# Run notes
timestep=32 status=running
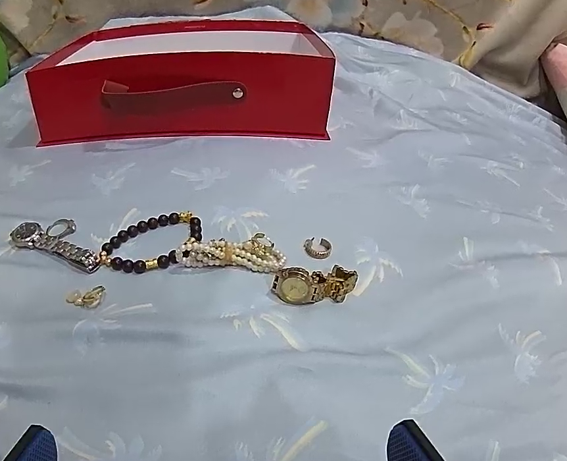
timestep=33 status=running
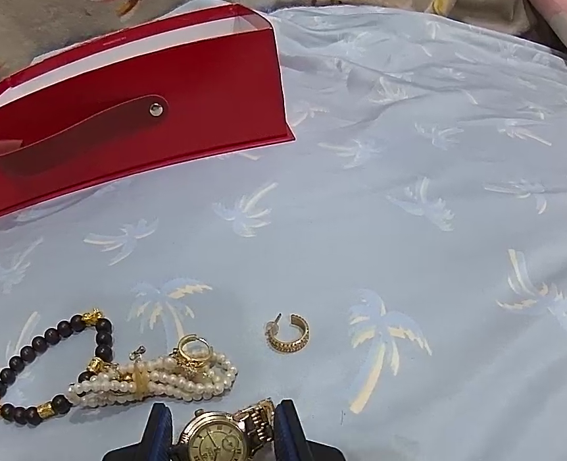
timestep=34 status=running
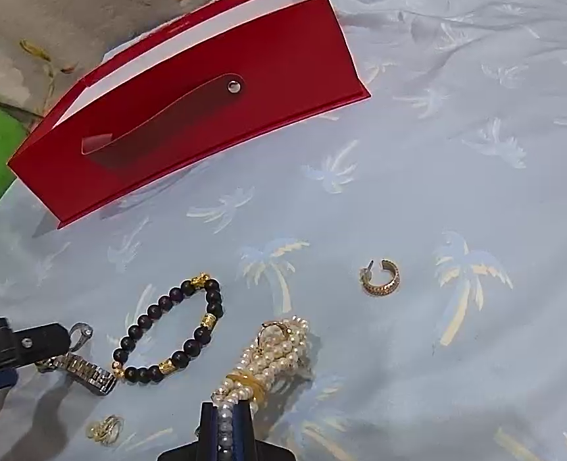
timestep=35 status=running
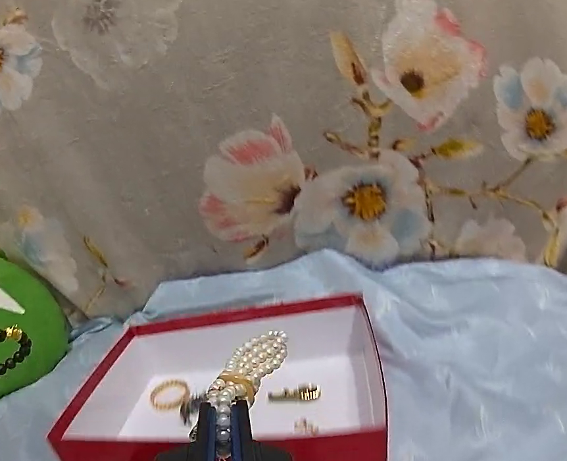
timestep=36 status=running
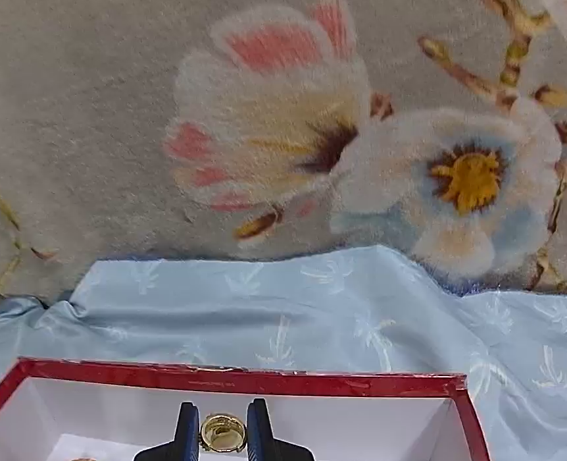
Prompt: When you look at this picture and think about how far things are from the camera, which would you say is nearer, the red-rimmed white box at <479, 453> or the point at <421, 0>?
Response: the red-rimmed white box at <479, 453>

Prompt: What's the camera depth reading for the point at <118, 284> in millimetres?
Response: approx. 402 mm

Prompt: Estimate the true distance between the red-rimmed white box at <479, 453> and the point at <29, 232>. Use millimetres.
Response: approx. 475 mm

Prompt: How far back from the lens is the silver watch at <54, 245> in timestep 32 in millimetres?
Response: approx. 257 mm

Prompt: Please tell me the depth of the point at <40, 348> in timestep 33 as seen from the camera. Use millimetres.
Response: approx. 171 mm

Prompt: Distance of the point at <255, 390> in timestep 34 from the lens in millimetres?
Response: approx. 131 mm

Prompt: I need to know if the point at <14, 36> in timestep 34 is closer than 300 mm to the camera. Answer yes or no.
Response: no

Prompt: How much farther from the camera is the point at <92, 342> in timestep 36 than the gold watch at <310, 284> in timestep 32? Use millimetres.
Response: 130 mm

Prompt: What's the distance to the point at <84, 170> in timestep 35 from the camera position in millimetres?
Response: approx. 619 mm

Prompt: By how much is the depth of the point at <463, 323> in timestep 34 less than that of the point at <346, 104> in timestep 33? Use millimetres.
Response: 214 mm

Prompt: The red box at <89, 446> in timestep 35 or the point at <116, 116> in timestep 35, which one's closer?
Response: the red box at <89, 446> in timestep 35

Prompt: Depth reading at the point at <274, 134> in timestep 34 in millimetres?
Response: approx. 327 mm

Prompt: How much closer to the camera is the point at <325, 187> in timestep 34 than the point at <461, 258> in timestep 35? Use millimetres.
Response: 397 mm

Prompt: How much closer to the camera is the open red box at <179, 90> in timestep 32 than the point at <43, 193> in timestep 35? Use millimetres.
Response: 268 mm

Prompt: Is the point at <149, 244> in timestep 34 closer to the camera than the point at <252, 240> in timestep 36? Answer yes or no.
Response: yes

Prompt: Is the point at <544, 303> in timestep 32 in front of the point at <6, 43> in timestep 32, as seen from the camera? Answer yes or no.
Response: yes

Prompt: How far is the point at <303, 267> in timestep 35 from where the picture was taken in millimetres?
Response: approx. 666 mm

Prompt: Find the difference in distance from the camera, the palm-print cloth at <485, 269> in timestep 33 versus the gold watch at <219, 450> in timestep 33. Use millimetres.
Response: approx. 87 mm

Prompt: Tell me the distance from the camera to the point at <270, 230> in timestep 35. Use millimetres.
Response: approx. 661 mm

